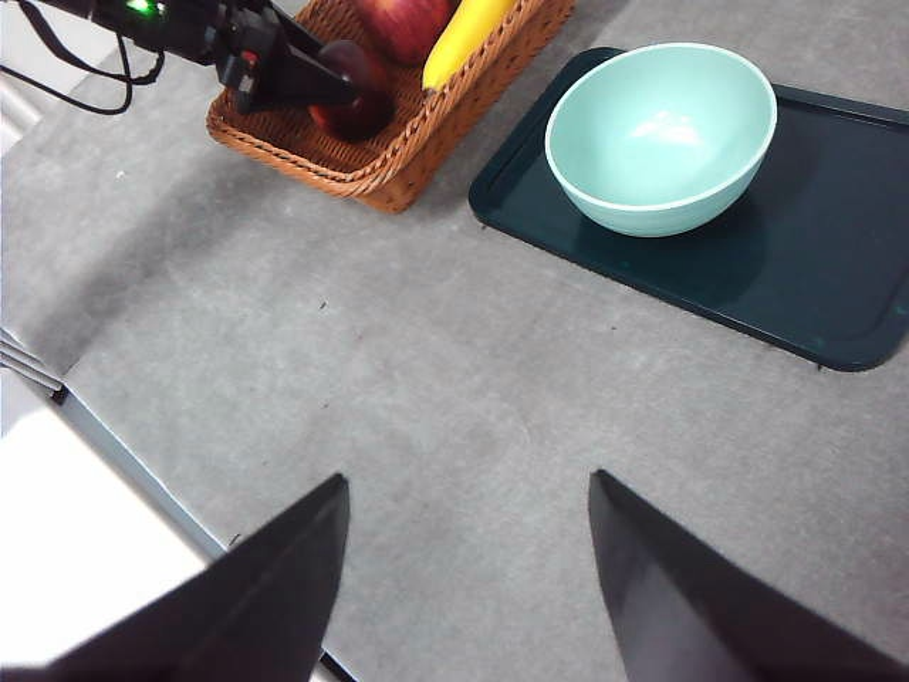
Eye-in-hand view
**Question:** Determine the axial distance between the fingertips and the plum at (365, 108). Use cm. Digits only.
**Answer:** 40.0

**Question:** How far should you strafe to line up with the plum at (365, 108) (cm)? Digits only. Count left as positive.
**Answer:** 7.4

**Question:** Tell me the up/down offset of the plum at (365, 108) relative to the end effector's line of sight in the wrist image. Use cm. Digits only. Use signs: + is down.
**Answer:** -5.9

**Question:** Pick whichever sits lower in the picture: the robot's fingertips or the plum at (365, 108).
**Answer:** the robot's fingertips

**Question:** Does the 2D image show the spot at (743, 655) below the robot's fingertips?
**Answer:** yes

